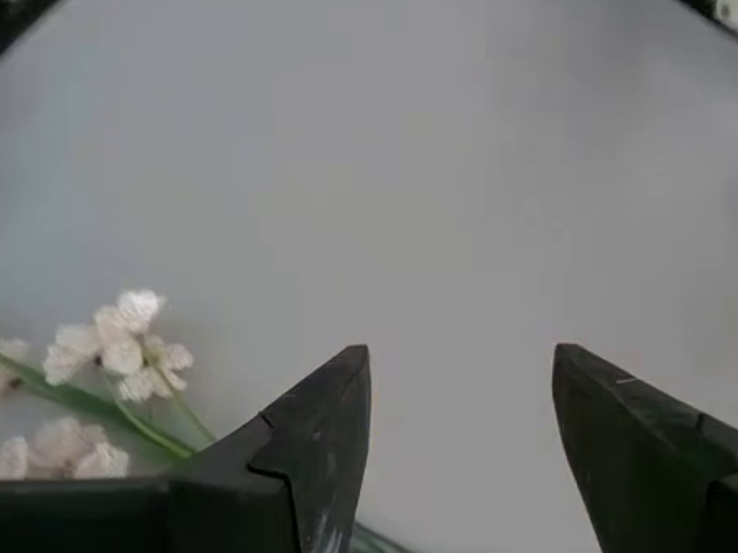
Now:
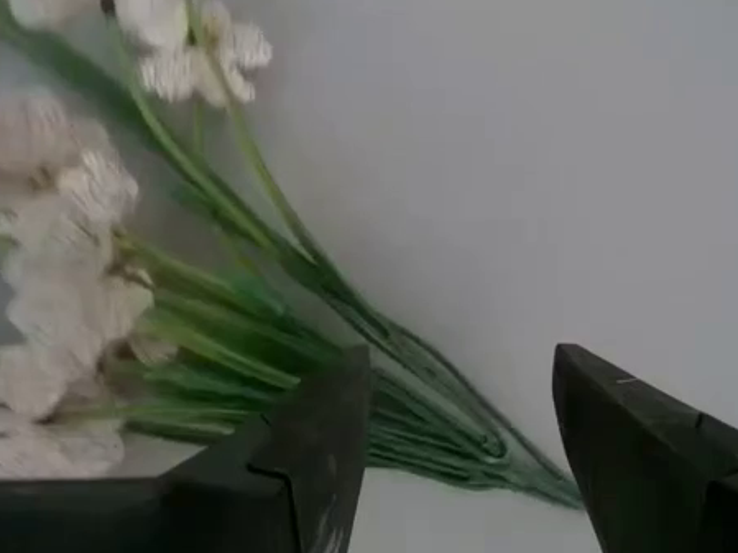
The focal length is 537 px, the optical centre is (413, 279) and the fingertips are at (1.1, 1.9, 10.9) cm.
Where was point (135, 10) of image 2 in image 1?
[113, 359]
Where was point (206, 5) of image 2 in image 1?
[151, 342]
